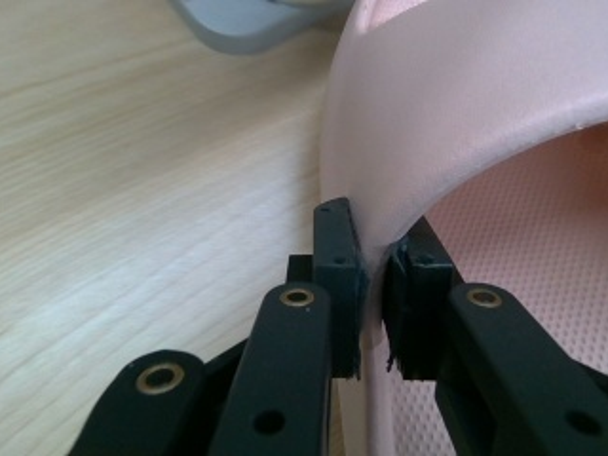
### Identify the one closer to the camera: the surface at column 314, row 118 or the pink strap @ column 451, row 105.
the pink strap @ column 451, row 105

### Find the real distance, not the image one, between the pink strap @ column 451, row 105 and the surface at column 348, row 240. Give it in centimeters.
3.7 centimeters

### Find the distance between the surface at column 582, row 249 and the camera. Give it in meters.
0.189 meters

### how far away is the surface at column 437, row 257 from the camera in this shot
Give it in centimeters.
8.3 centimeters

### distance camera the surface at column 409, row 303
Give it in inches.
3.3 inches

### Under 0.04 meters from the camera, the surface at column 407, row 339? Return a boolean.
false

